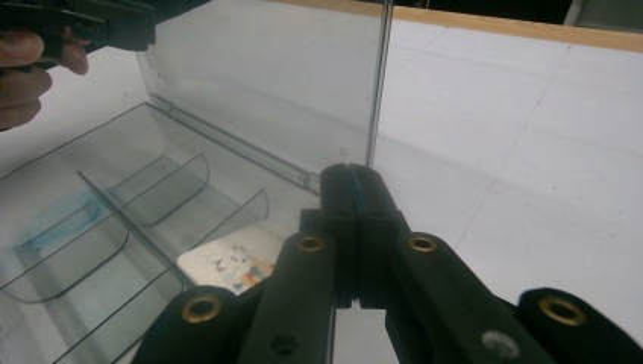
Question: The spot at (x=132, y=123) — depth in mm?
Answer: 295 mm

Question: Estimate the camera's range to the picture card at (x=228, y=266). Measure in mm.
Answer: 148 mm

Question: Of the spot at (x=143, y=308) and the spot at (x=476, y=131), which sits deeper in the scene?
Answer: the spot at (x=476, y=131)

Question: In this picture, how far from the camera is the spot at (x=370, y=311) in mm?
Answer: 152 mm

